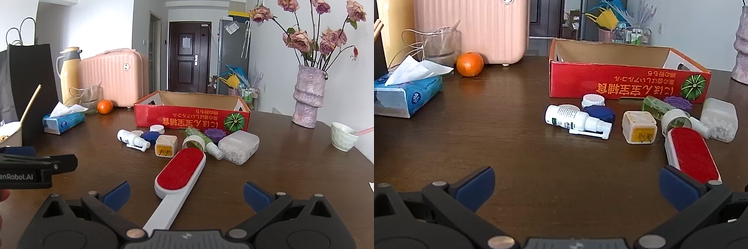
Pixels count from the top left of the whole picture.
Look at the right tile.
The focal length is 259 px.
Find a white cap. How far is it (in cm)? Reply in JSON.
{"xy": [593, 100], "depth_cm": 44.2}
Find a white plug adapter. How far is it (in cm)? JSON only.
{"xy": [639, 127], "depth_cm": 34.3}
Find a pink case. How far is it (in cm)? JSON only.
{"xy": [474, 16], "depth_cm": 56.2}
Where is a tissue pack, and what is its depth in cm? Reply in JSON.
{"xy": [403, 92], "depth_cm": 34.3}
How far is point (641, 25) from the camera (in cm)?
243.5
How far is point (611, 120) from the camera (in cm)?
39.2
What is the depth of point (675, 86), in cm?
48.2
